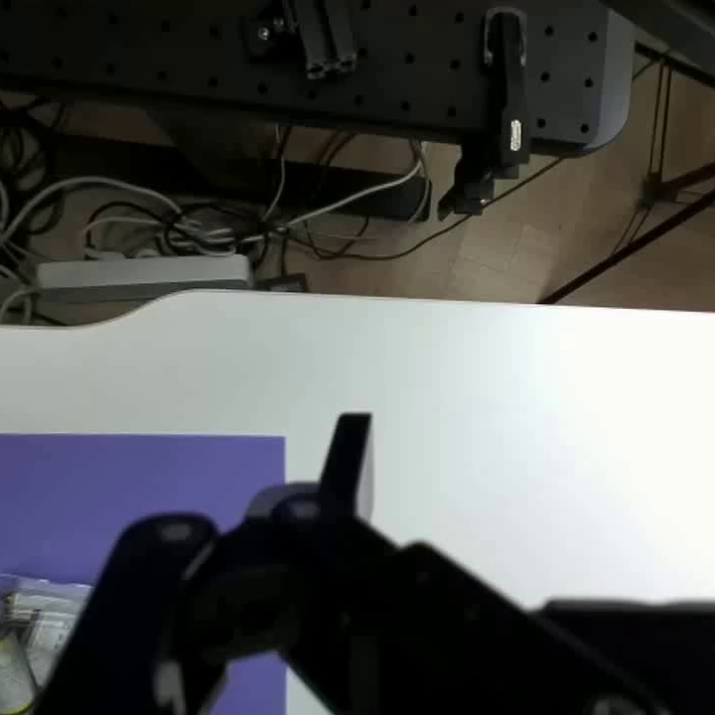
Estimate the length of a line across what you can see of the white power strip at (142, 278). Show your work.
Actual size: about 30.1 cm
Endpoints: (37, 283), (251, 273)
Size in the image = sqrt((251 - 37)^2 + (283 - 273)^2) = 214 px
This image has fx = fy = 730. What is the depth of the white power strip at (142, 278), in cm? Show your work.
Depth = focal length * actual size / size in the image = 730 * 30.1 / 214 = 102.7 cm
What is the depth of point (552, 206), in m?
1.346
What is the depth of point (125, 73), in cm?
45.0
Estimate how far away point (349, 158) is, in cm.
126.5
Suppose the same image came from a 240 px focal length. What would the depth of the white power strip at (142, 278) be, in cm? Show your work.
Depth = focal length * actual size / size in the image = 240 * 30.1 / 214 = 33.8 cm
